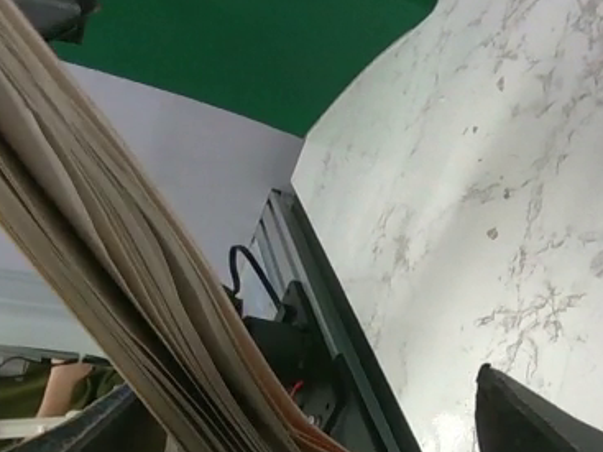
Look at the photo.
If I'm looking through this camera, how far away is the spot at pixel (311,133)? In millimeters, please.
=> The camera is 777 millimeters from the spot at pixel (311,133).
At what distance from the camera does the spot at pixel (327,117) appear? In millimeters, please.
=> 733 millimeters or so.
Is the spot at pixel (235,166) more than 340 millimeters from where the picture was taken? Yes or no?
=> yes
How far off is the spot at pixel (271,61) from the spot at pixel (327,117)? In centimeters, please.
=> Just about 10.5 centimeters.
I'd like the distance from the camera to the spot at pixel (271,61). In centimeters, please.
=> Close to 65.6 centimeters.
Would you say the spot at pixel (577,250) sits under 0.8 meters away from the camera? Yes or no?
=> yes
